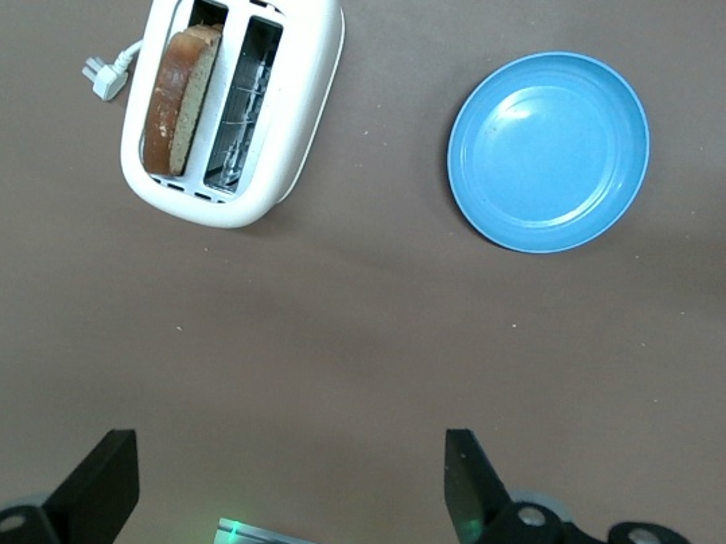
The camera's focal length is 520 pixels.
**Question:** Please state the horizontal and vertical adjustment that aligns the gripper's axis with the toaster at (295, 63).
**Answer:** You'd move 1.2 cm to the left and 17.1 cm up.

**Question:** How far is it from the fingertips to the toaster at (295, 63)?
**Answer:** The toaster at (295, 63) is 28.4 cm away.

